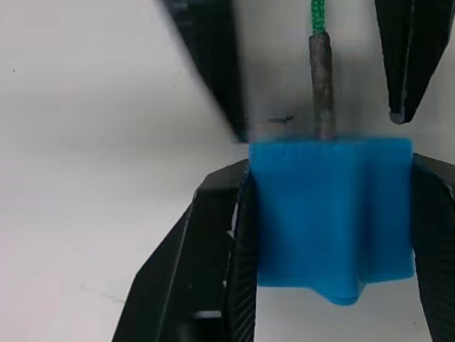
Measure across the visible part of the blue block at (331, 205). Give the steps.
Real span ~ 2.9 cm
Edges: (331, 141), (332, 302)
Span in the image = sqrt((332 - 331)**2 + (302 - 141)**2) = 161 px
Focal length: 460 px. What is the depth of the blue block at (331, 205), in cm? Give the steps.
Depth = focal length * real span / span in the image = 460 * 2.9 / 161 = 8.3 cm
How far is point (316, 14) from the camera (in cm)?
10.2
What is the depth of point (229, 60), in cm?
7.9
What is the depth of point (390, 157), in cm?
8.6
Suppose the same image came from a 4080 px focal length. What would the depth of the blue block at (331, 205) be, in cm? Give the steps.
Depth = focal length * real span / span in the image = 4080 * 2.9 / 161 = 73.5 cm
